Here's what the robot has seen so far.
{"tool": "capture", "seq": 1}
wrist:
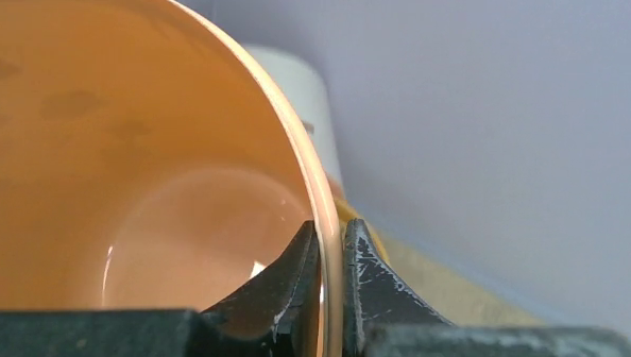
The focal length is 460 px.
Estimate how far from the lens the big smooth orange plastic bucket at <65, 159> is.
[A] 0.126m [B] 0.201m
[B] 0.201m
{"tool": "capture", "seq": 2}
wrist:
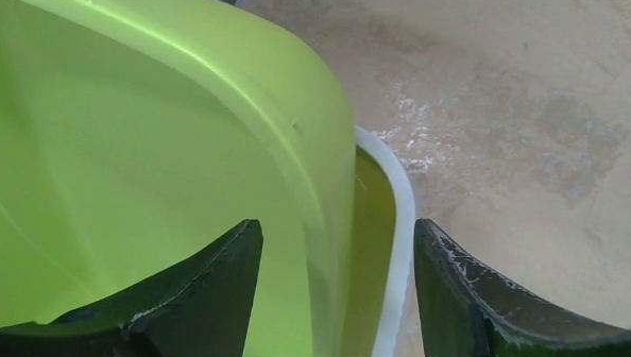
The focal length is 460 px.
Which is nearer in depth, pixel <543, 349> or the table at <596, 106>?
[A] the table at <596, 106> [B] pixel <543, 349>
[B] pixel <543, 349>
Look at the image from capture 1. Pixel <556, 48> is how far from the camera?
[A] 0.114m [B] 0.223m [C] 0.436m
[C] 0.436m
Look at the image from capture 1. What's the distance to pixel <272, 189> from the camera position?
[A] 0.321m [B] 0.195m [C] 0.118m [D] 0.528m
[B] 0.195m
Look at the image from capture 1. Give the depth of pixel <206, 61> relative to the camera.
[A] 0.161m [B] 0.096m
[A] 0.161m
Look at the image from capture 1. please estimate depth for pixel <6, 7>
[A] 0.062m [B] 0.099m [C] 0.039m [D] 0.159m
[D] 0.159m
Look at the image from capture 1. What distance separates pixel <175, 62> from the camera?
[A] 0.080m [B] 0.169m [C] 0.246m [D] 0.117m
[B] 0.169m
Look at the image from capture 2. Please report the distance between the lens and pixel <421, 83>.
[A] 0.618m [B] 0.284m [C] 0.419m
[C] 0.419m
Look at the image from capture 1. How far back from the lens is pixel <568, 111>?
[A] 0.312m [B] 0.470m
[B] 0.470m
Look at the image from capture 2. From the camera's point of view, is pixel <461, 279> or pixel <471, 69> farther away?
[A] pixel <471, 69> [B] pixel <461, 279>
[A] pixel <471, 69>
